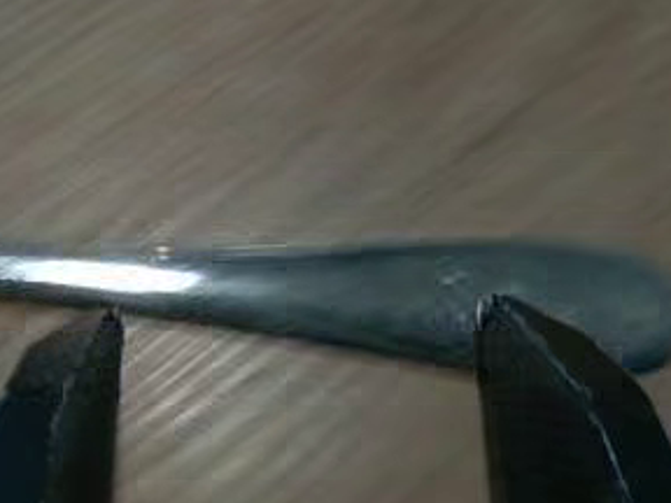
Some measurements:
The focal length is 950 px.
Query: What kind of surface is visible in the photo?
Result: The surface is brownish with a wood-like grain.
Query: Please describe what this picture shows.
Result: The picture shows a shiny, grey metallic utensil-like handle lying on a wood-grain surface, with two dark gripper tips in front of it.
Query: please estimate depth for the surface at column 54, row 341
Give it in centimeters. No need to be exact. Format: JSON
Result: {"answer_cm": 9}
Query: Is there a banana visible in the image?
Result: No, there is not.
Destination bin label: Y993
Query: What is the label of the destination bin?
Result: Y993
